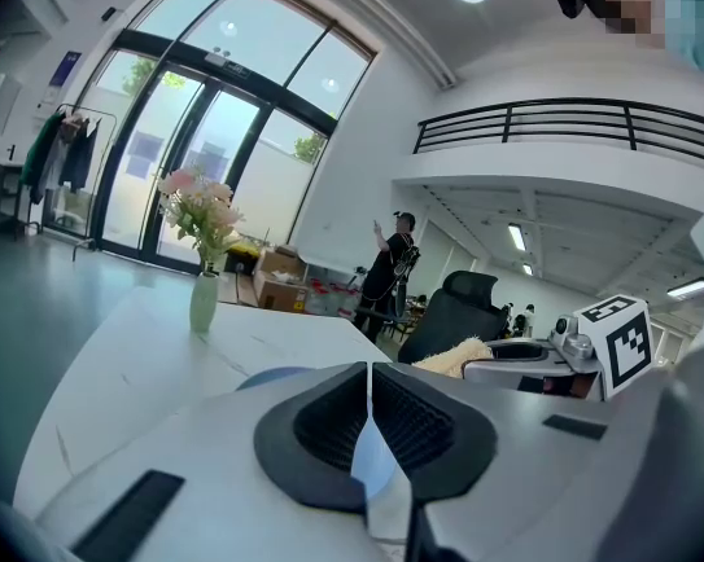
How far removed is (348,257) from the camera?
289.9 centimetres

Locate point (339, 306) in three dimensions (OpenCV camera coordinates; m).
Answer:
(-0.157, 0.306, 2.358)

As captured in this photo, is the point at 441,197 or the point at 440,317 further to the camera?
the point at 441,197

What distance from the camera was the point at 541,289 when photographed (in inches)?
155.24

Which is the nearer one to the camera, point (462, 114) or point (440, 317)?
point (440, 317)

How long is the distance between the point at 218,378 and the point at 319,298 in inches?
71.80

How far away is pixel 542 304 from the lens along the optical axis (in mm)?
3868

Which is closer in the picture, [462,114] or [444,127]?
[462,114]

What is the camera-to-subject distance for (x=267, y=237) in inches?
99.92

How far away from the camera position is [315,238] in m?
2.577

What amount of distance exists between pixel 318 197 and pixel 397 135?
1.737 meters

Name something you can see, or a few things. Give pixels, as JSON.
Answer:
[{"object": "blue plate", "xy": [374, 455]}]

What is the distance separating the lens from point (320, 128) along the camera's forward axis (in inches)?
91.57

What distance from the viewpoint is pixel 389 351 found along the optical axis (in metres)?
2.672

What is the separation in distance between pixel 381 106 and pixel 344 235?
2.149 metres

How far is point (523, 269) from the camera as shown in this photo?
14.321ft

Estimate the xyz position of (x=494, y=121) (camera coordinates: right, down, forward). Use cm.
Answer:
(194.5, -220.7, 178.8)

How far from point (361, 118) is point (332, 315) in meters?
2.775
